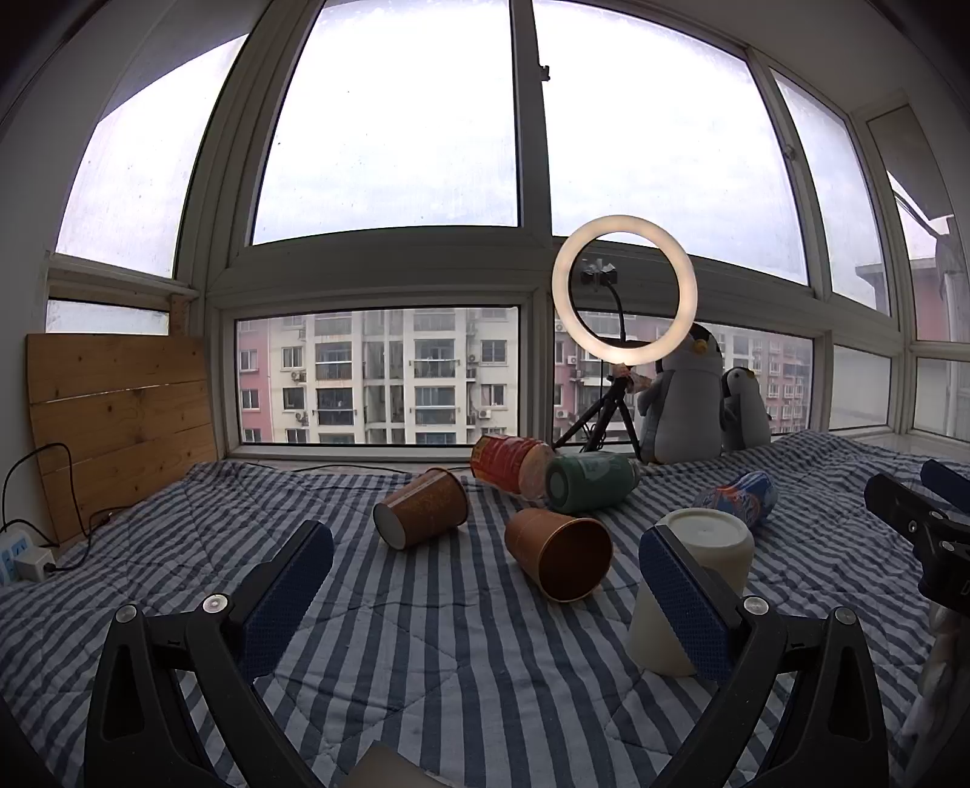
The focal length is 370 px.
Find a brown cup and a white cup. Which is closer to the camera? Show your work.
Brown cup: pixel (429, 504), depth: about 37.3 cm
White cup: pixel (715, 537), depth: about 17.9 cm
Depths: 17.9 < 37.3
Closer: white cup
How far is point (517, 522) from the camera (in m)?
0.333
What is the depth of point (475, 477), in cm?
55.4
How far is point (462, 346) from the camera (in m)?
0.761
